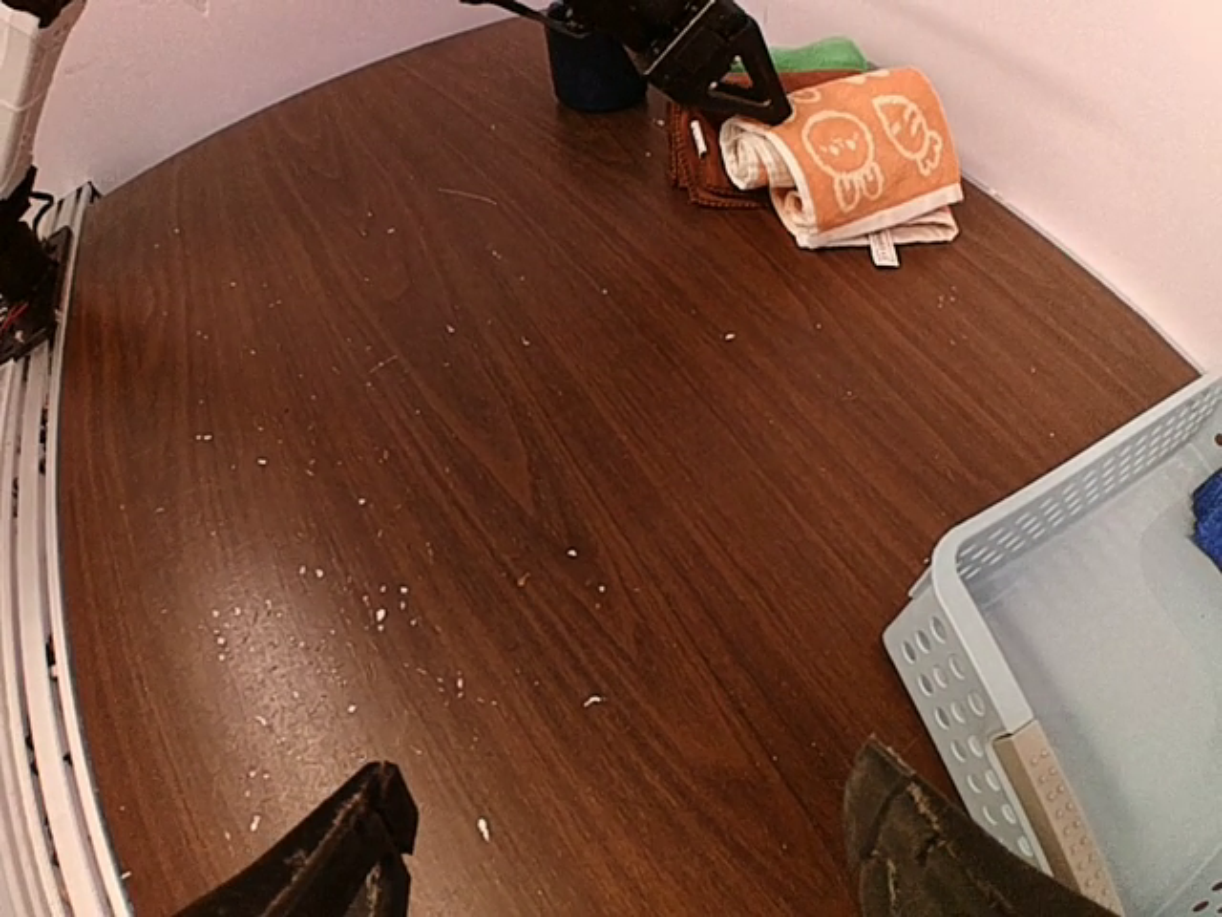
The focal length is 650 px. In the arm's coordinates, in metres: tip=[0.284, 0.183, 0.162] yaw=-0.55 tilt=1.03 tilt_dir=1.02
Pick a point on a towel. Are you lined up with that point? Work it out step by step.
Towel: at (860, 163)
Going straight down, the gripper lands at: (634, 832)
Error right in the picture ~ 0.146 m
Error up in the picture ~ 0.332 m
Picture right, in the arm's axes = (cos(yaw), sin(yaw)) = (cos(-0.55), sin(-0.55)) = (0.853, -0.523)
Picture up, in the arm's axes = (-sin(yaw), cos(yaw)) = (0.523, 0.853)
Move = error right * picture right + error up * picture up = 0.146 * (0.853, -0.523) + 0.332 * (0.523, 0.853) = (0.298, 0.207) m
New position = tip + move = (0.284, 0.183) + (0.298, 0.207) = (0.582, 0.390) m
Length of the move = sqrt(0.298**2 + 0.207**2) = 0.363 m
Lined up (within 0.02 m)? 0.363 >= 0.02, so no
